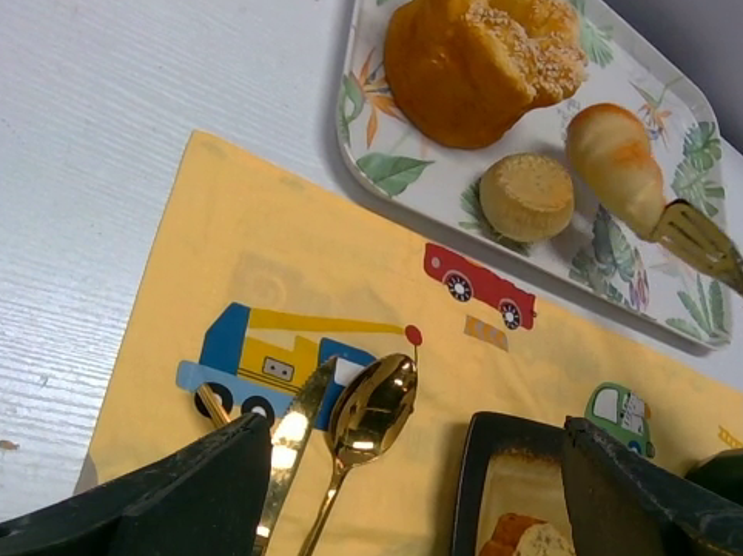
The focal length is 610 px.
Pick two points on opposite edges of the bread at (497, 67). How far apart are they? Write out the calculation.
Real span ≈ 12.9 cm
Opposite edges: (386, 67), (583, 67)
Span in the image = 583 − 386 = 197 px
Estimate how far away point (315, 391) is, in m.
0.330
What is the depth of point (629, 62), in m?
0.605
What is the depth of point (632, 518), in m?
0.096
